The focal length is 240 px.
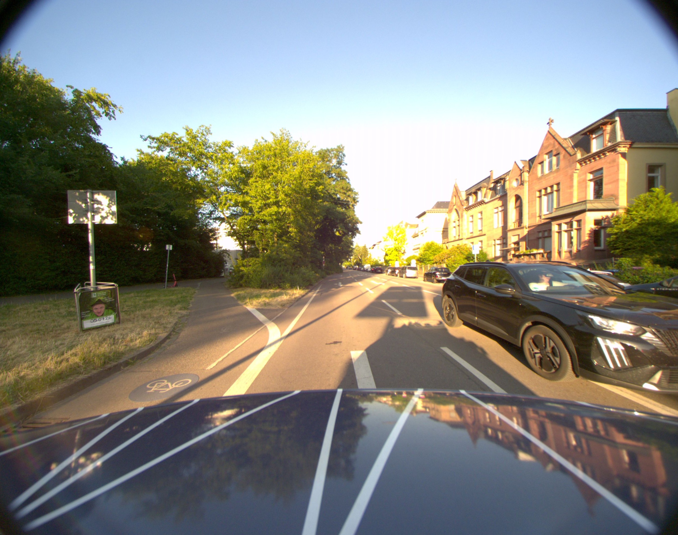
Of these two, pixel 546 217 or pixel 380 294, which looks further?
pixel 546 217

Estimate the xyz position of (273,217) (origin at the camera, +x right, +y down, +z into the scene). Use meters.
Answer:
(-4.75, -3.72, 16.85)

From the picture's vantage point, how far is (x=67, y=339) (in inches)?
200

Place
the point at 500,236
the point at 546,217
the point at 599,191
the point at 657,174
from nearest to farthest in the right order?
the point at 657,174 → the point at 599,191 → the point at 546,217 → the point at 500,236

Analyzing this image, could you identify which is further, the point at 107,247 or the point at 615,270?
the point at 107,247

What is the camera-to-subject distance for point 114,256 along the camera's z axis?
16.7m

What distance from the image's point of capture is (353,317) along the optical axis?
7661mm

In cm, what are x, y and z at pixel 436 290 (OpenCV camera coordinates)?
(607, 129, 1509)

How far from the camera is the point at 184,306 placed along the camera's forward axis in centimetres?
944

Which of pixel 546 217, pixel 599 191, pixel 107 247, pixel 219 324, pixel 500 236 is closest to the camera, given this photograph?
pixel 219 324

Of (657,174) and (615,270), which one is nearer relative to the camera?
(615,270)

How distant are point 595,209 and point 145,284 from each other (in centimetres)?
3507

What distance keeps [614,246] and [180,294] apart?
26249 mm

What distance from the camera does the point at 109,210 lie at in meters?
5.37

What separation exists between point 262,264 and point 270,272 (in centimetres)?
113

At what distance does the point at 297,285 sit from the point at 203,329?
8.30m

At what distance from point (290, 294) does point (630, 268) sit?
16988mm

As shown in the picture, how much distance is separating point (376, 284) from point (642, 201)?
1737 centimetres

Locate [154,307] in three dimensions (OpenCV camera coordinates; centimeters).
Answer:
(-708, 144, 910)

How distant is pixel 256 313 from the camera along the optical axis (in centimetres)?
871

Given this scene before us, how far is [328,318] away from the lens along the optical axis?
762 cm

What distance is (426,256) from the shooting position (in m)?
38.7

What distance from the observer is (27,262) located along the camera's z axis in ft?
39.7
